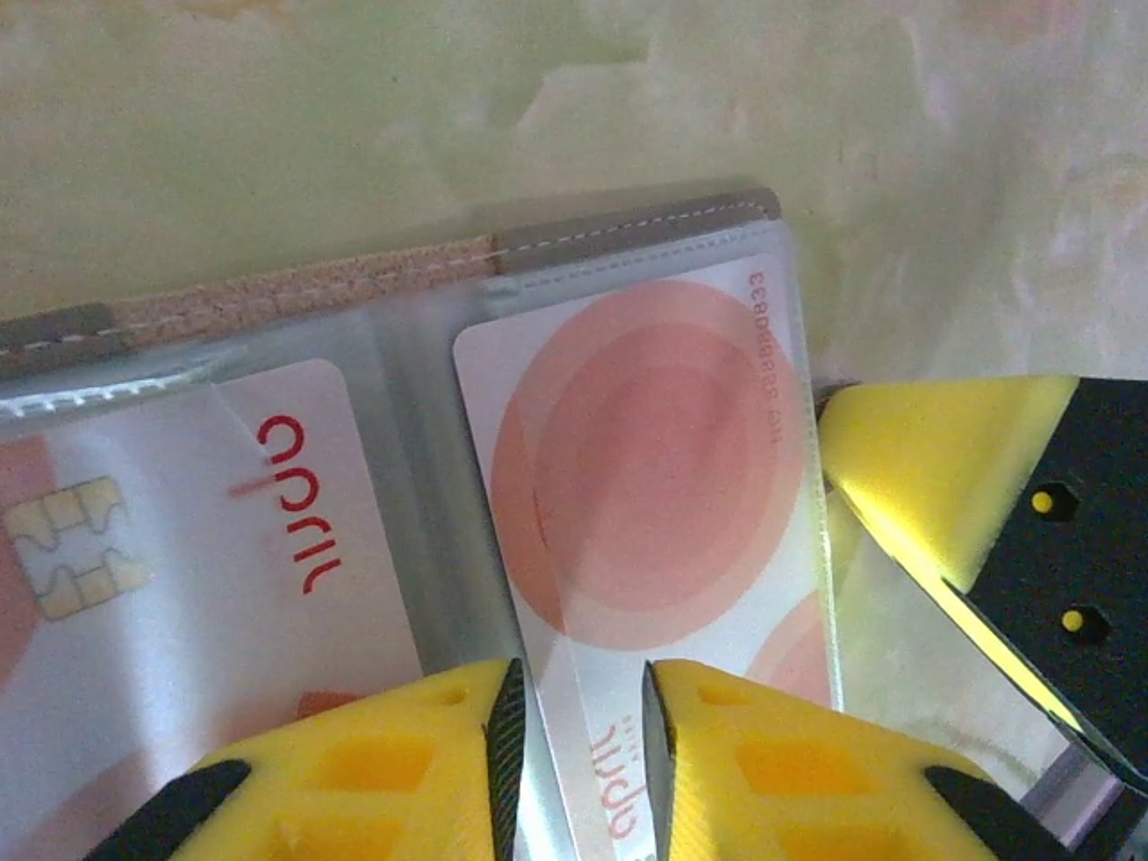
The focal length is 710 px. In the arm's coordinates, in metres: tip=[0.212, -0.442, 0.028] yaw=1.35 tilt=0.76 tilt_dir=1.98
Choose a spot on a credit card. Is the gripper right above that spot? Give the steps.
Credit card: at (655, 467)
Going straight down, the gripper lands at: (567, 642)
Error right in the image ≈ 0.014 m
Error up in the image ≈ 0.024 m
Image right, in the arm's axes = (cos(yaw), sin(yaw)) = (cos(1.35), sin(1.35)) = (0.219, 0.976)
Image up, in the arm's axes = (-sin(yaw), cos(yaw)) = (-0.976, 0.219)
Move = error right × image right + error up × image up = 0.014 × (0.219, 0.976) + 0.024 × (-0.976, 0.219) = (-0.020, 0.019) m
New position = tip + move = (0.212, -0.442) + (-0.020, 0.019) = (0.192, -0.423) m
Length of the move = √((-0.020)² + 0.019²) = 0.028 m
Lined up (within 0.02 m)? 0.028 ≥ 0.02, so no
